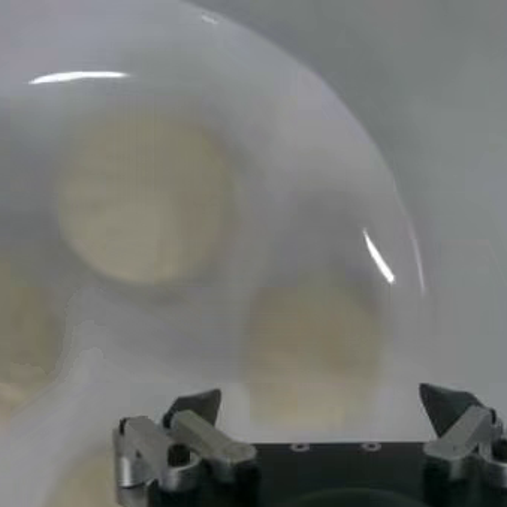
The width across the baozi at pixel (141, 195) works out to 8.2 cm.
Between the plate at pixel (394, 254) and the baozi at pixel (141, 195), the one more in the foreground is the baozi.
